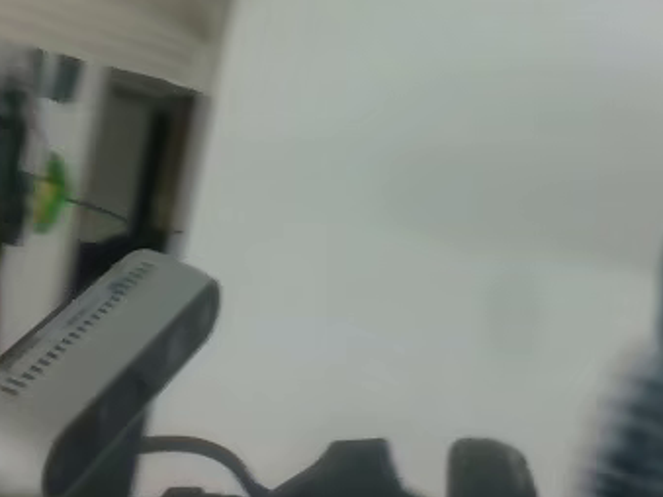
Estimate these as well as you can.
### Where along the depth axis is point x=266, y=294, counting from the camera? Reply in plain English.
I'd estimate 80.9 centimetres.

### How far is point x=392, y=4 from me, looking through this camera? Reply in plain English.
71.9 centimetres, roughly.

### I'd like the distance from the camera to point x=587, y=290. Reply in plain English.
Roughly 52.3 centimetres from the viewpoint.

### What is the depth value of point x=284, y=81? Reply in plain English.
Estimated at 83.9 centimetres.

